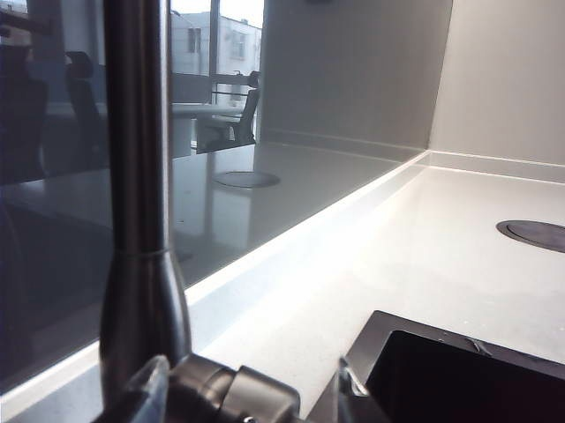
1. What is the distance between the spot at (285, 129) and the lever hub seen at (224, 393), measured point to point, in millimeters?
331
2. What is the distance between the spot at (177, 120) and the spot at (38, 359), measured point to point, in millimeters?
180
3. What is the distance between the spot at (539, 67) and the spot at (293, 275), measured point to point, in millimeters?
976
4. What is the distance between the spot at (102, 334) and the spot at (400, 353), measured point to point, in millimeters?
276
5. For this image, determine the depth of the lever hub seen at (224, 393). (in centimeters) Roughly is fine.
17
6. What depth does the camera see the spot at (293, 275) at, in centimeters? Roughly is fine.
48
